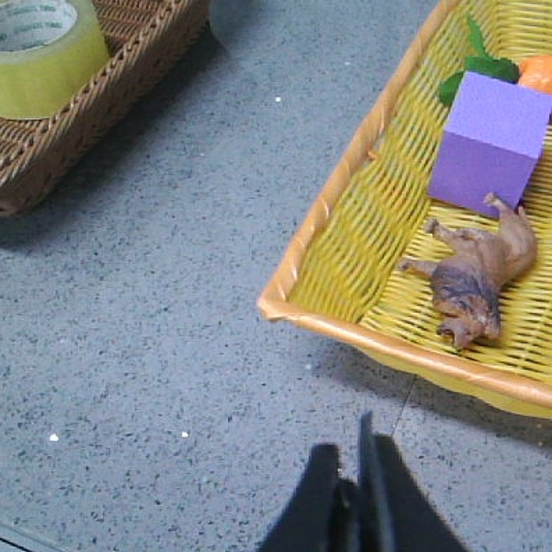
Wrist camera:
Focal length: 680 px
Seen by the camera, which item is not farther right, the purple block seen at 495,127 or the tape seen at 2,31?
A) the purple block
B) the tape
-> B)
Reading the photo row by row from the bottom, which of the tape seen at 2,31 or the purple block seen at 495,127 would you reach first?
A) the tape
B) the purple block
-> B)
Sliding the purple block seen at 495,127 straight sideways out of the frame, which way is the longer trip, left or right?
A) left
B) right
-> A)
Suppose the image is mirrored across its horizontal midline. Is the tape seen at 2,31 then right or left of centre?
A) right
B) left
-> B)
